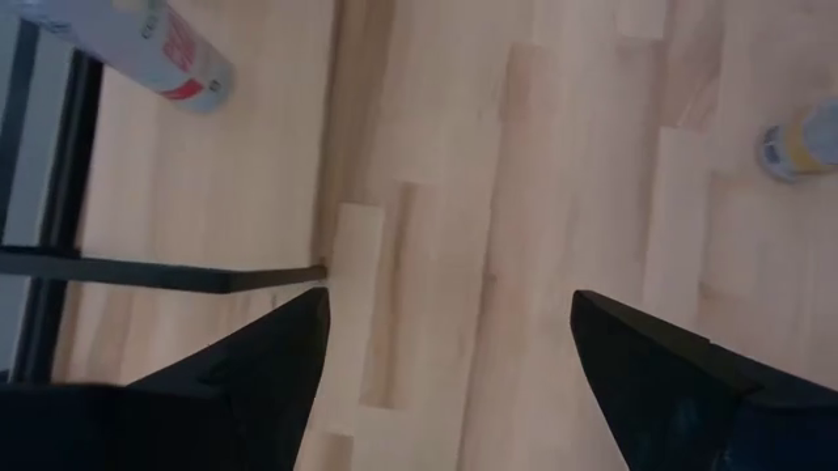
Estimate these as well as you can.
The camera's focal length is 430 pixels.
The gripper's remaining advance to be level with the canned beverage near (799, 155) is 23.6 centimetres.
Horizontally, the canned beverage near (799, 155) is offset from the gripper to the right.
